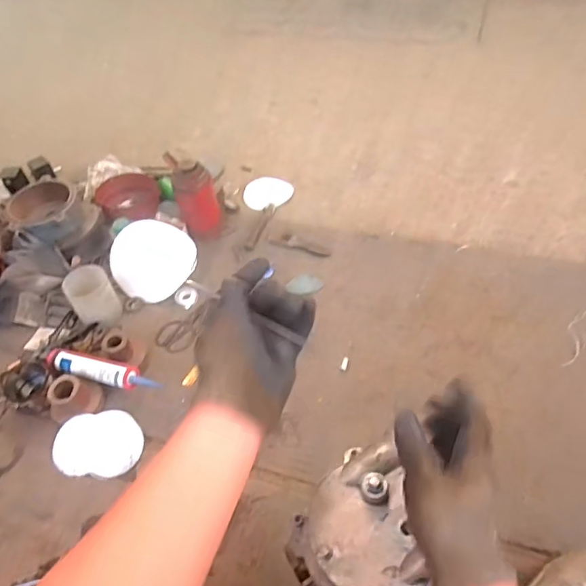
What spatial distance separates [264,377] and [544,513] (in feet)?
2.63

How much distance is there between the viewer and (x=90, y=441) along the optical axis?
114.5 centimetres

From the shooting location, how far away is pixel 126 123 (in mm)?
2194

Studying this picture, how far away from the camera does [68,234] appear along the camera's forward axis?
4.683 feet

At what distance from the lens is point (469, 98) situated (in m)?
2.13

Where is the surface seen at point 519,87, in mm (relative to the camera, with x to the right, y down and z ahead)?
(1002, -909, 2202)

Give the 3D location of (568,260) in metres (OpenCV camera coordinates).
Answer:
(0.796, -0.093, 1.443)

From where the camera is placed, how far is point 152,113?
221.2 cm

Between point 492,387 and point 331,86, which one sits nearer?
point 492,387

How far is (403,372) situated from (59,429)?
0.82 meters

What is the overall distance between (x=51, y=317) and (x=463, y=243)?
3.927 feet

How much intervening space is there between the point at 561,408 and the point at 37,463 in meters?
1.20

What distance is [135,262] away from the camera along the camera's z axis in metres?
1.45

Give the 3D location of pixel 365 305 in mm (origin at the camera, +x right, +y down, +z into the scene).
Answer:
(195, 34, 1349)

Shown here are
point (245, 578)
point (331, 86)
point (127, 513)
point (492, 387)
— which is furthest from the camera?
point (331, 86)

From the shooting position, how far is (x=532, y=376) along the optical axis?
119.9 cm

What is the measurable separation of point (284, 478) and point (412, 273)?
0.67 m

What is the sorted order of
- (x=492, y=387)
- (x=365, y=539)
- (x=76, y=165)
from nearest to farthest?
(x=365, y=539), (x=492, y=387), (x=76, y=165)

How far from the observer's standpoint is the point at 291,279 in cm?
144.1

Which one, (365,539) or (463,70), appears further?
(463,70)

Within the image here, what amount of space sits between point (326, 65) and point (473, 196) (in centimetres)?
119.8

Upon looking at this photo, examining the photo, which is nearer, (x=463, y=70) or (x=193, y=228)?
(x=193, y=228)

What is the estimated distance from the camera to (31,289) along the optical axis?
137.5cm
